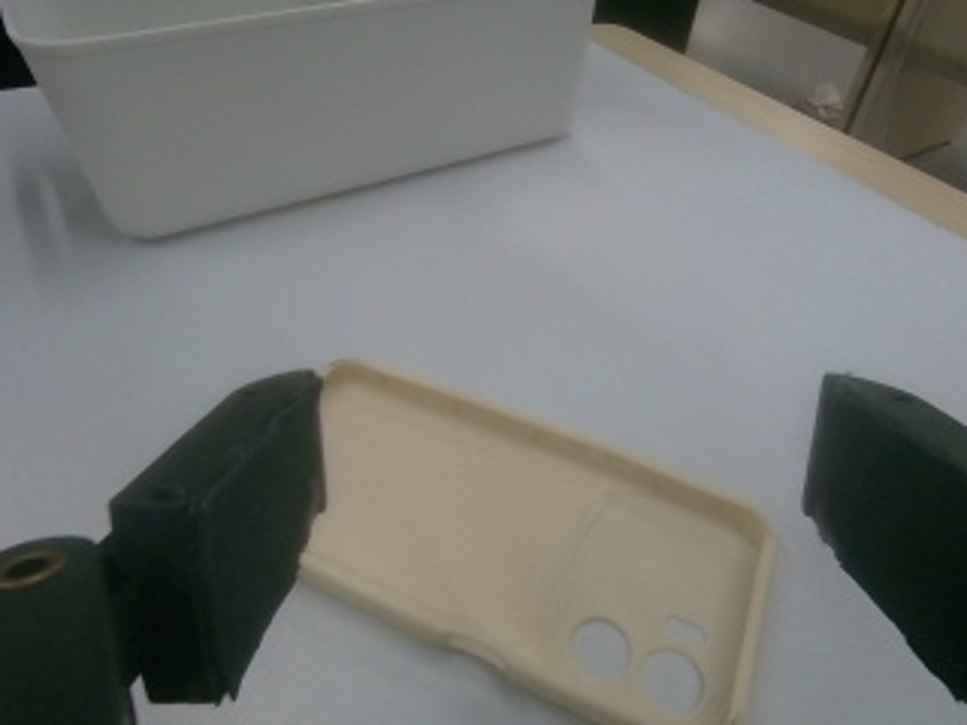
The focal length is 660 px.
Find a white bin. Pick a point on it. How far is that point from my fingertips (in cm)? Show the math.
Where the fingertips would meet: at (558, 400), depth ≈ 11.2 cm
White bin: at (243, 107), depth ≈ 28.9 cm
Forward = object depth - fingertip depth = 28.9 - 11.2 = 17.7 cm
Right of the fingertips ≈ -12.5 cm
Down from the fingertips ≈ -11.9 cm
Distance = √(forward² + right² + down²) = √(17.7² + (-12.5)² + (-11.9)²) = 24.7 cm
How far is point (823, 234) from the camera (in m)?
0.345
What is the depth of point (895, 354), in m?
0.282
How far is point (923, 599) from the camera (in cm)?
7.4
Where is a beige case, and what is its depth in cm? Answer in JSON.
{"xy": [554, 560], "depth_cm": 20.5}
